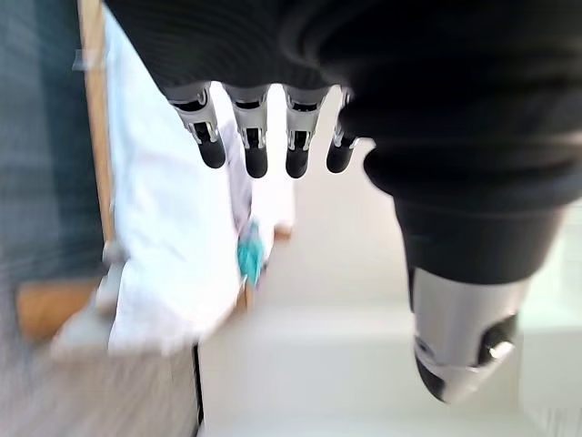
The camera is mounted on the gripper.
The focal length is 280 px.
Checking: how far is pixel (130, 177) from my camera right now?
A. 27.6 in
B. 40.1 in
A
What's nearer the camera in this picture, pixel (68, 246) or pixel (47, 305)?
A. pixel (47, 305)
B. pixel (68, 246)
A
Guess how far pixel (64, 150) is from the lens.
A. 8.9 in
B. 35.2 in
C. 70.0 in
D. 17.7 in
B
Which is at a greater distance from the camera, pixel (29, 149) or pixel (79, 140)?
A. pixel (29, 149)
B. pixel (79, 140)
B
